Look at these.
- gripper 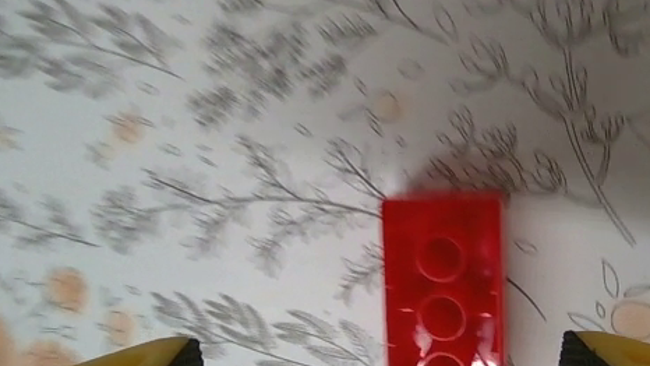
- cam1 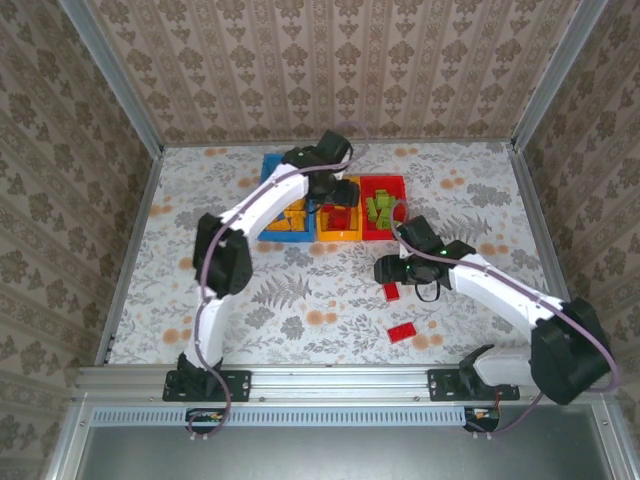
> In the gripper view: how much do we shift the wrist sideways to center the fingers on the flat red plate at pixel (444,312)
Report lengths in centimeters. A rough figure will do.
2 cm right
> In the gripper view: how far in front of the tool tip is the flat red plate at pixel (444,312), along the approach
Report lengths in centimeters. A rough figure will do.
4 cm
